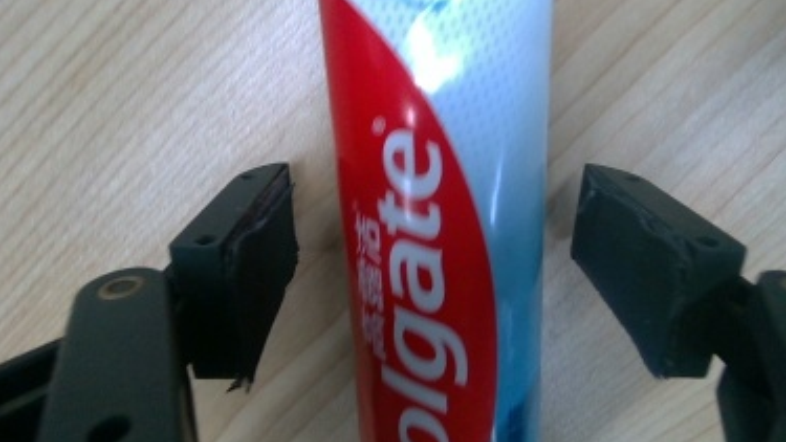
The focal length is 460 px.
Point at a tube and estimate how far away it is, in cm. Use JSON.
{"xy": [434, 202], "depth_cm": 6.7}
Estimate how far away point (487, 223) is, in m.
0.069
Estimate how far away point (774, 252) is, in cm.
11.4
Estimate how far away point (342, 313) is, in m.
0.113
